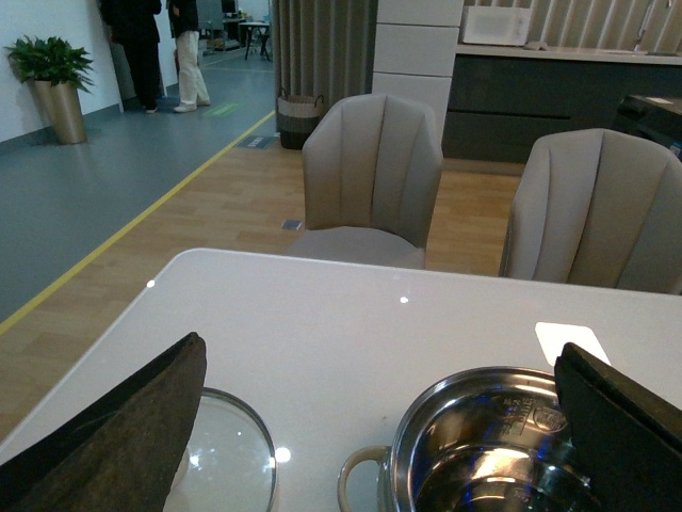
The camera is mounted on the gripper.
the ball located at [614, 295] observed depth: Not in view
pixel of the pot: [427, 417]
